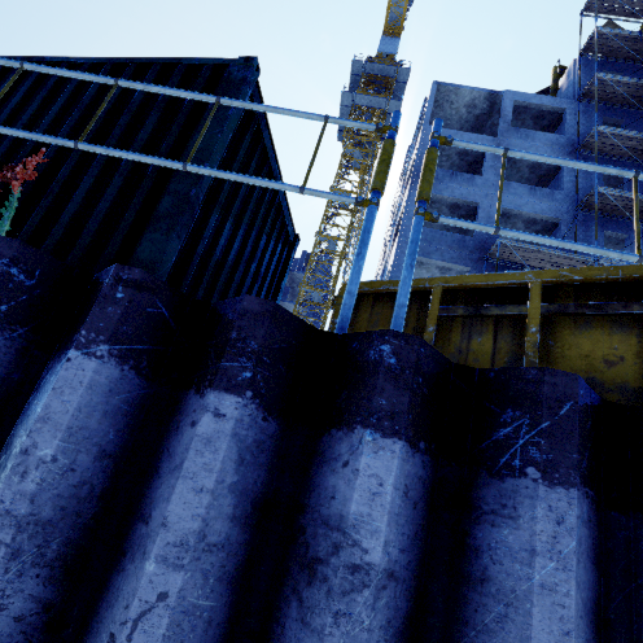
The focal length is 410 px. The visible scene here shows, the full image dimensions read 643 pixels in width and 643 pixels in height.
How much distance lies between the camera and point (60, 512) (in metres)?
1.17

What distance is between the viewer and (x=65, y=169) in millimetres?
3138

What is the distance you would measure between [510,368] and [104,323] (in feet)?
4.54

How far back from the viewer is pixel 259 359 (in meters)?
1.35

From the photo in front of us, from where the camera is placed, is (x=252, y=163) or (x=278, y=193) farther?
(x=278, y=193)

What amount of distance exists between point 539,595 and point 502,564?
0.34 feet

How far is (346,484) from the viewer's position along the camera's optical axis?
1.21 m

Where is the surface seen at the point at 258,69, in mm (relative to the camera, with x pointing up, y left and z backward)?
(2128, 546, -3540)

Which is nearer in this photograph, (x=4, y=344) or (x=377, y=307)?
(x=4, y=344)

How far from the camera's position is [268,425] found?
4.39 ft

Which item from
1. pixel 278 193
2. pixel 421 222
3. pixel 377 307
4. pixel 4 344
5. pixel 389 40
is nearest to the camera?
pixel 4 344

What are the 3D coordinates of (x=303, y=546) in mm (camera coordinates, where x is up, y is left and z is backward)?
(-662, 55, -1200)

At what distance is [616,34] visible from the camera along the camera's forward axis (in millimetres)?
25490

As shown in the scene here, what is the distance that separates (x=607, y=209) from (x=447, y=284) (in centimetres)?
2210

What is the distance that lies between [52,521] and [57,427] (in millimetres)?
275

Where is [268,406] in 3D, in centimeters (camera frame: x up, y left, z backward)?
(-28, 18, -135)

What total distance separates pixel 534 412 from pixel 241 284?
3.28 metres

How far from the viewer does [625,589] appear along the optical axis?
4.10ft

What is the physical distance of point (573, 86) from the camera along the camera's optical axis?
2608 centimetres

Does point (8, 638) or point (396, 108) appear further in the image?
point (396, 108)

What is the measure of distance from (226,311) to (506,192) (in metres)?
24.0

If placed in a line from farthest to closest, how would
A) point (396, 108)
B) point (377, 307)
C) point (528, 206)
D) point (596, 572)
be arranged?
1. point (396, 108)
2. point (528, 206)
3. point (377, 307)
4. point (596, 572)

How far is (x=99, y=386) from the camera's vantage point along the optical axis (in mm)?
1303
